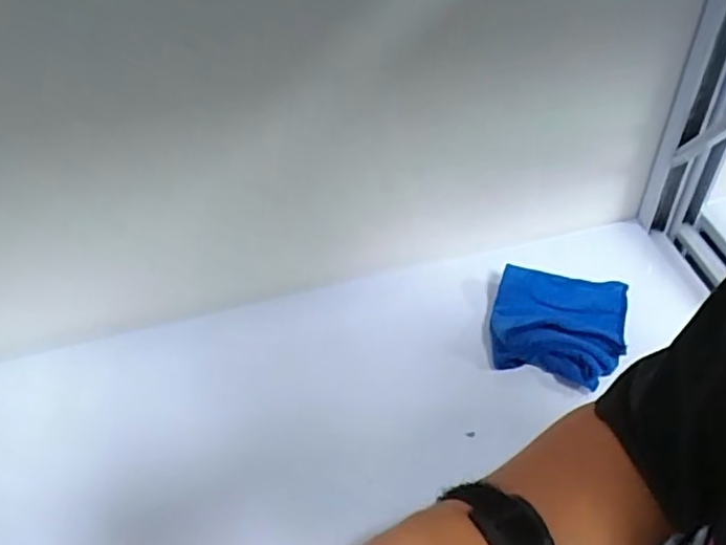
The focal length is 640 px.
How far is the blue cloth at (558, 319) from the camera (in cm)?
87.1
